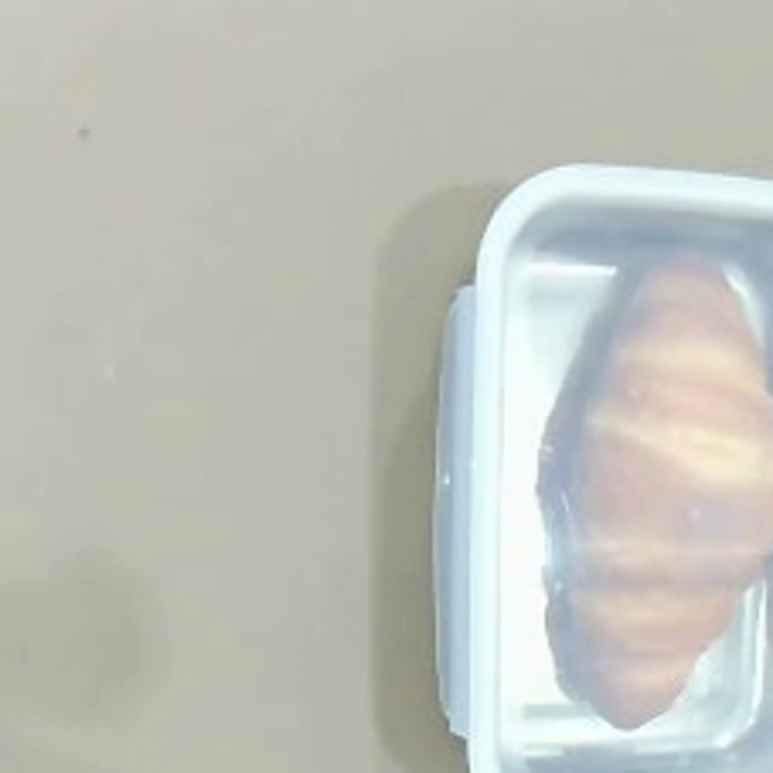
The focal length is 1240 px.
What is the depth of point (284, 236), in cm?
37.1
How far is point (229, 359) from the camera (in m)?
0.372
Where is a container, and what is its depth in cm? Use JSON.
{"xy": [771, 740], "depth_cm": 39.5}
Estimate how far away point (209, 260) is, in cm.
36.8
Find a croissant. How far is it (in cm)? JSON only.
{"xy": [665, 475], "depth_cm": 38.9}
